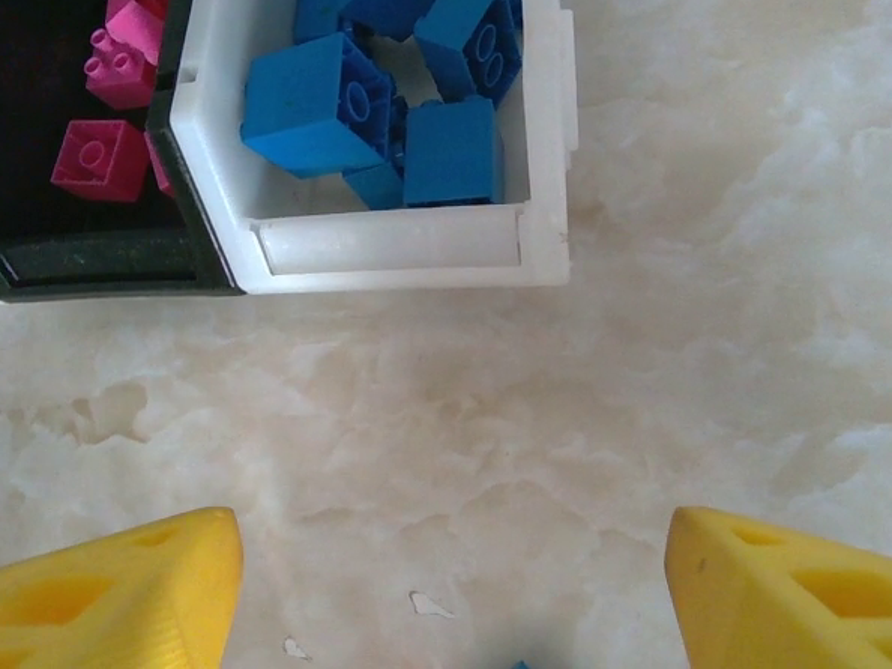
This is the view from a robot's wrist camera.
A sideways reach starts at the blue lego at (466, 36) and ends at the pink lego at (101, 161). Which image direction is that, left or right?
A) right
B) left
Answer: B
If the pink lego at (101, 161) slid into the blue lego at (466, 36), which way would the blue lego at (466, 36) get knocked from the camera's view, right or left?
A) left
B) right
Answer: B
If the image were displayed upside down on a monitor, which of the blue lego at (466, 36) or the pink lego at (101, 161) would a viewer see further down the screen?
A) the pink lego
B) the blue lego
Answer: B
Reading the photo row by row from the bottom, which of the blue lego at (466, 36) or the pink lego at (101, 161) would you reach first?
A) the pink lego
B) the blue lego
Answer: A
